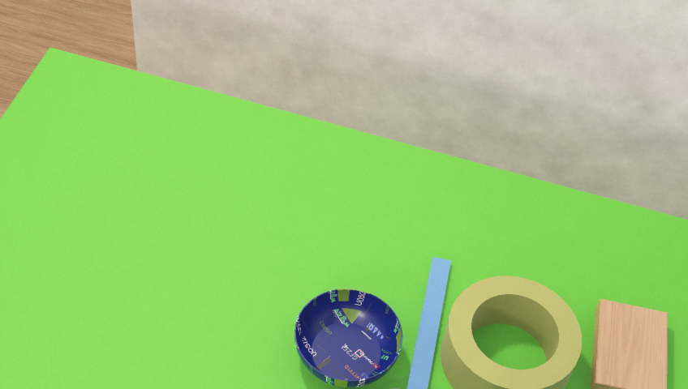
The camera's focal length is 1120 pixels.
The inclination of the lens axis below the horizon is 50°.
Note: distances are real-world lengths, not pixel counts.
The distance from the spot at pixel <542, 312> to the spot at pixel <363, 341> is 16.0 cm.
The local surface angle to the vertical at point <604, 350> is 90°.
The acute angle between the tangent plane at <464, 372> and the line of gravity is 0°.
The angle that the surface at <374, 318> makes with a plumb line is 38°.
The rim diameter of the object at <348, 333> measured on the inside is 9.1 cm.
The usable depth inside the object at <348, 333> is 3.0 cm.
